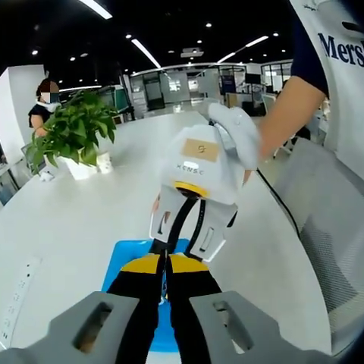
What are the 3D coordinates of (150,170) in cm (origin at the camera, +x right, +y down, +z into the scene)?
(-11.0, -4.2, 55.5)

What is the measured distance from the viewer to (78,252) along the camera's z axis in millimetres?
271

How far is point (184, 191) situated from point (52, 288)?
1.083 ft

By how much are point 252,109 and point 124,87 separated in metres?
4.352

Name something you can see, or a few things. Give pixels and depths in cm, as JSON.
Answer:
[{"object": "potted plant", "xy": [73, 129], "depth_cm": 40.0}]

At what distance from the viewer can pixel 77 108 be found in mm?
441

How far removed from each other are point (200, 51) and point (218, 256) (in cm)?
594.9

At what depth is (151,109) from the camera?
5407 millimetres

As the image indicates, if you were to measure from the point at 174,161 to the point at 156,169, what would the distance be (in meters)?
0.457

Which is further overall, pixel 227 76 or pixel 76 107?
pixel 227 76

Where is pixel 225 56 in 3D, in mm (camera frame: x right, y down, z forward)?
(1722, -4484, 4283)

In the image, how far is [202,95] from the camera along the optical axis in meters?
5.274

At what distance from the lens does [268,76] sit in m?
4.220

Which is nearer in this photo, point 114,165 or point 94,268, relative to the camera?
point 94,268

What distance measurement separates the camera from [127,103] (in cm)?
160.0

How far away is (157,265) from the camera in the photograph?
9.6 cm

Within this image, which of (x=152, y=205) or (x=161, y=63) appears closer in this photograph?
(x=152, y=205)

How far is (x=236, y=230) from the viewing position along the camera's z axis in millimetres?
299
